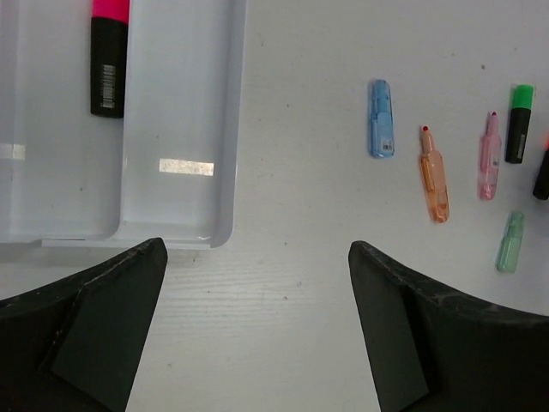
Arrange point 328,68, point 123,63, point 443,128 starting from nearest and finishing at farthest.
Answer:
point 123,63
point 328,68
point 443,128

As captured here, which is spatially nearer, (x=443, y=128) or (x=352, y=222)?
(x=352, y=222)

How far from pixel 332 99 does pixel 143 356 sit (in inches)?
12.14

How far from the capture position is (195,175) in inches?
11.92

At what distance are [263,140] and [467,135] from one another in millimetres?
284

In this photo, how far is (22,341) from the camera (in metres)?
0.07

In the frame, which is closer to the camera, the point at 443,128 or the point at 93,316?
the point at 93,316

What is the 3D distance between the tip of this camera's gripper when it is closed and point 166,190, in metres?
0.17

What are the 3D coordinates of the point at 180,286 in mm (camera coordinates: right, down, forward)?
(-79, 69, 302)

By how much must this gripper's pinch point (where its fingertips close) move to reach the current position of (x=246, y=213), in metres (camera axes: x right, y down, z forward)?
(-0.015, -0.013, 0.174)

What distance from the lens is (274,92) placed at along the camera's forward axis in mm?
331

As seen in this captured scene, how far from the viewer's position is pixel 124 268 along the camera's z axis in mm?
111

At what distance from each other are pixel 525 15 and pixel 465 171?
0.810 ft

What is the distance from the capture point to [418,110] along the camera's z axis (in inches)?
15.72

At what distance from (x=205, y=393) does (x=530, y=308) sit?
0.48 metres

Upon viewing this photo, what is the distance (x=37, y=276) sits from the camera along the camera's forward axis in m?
0.26

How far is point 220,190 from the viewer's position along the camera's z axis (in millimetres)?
311

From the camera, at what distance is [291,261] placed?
342 millimetres

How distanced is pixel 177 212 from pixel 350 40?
258 millimetres

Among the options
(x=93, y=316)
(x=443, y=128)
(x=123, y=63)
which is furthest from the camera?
(x=443, y=128)

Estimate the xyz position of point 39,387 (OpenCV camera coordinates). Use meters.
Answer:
(-0.049, 0.039, 0.072)

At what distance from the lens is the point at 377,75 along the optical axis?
1.232 feet

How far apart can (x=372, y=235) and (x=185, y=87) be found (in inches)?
9.82

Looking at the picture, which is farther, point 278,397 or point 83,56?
point 278,397

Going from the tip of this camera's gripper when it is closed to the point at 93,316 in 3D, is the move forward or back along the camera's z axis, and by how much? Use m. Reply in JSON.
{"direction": "back", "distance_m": 0.059}

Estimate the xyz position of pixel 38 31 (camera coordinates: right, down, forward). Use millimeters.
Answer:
(-175, -135, 253)

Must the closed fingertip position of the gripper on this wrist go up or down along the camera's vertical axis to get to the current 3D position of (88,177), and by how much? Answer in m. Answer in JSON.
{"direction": "up", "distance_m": 0.042}
